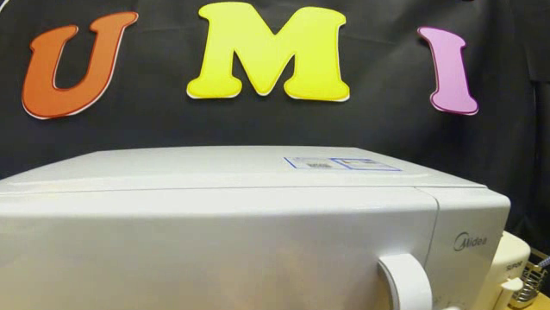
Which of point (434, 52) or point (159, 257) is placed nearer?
point (159, 257)

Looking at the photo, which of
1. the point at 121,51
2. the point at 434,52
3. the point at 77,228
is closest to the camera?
the point at 77,228

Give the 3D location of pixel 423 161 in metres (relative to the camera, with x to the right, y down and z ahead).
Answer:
(0.351, 0.005, 0.590)

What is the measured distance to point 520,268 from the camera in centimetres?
18.6

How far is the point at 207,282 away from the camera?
10.4cm

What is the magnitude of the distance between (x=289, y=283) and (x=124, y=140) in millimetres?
491

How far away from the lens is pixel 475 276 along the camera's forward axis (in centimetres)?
12.9

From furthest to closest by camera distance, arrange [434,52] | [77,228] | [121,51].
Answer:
[434,52] → [121,51] → [77,228]

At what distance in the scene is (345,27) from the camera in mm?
583

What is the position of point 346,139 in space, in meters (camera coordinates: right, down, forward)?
(0.149, -0.040, 0.563)

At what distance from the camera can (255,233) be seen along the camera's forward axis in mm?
107

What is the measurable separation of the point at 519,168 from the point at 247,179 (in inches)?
32.41

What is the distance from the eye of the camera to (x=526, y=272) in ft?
0.83

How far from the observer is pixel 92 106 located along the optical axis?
471 mm

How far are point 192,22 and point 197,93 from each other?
19.5cm

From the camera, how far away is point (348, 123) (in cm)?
56.6

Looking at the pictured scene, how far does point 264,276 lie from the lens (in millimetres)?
108

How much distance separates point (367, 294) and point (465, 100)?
27.64 inches

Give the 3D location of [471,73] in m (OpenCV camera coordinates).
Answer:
(0.523, -0.293, 0.598)

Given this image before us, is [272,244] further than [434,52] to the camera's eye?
No

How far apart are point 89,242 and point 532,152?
971mm

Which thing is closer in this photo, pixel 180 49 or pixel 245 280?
pixel 245 280

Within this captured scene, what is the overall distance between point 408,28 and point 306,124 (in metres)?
0.44
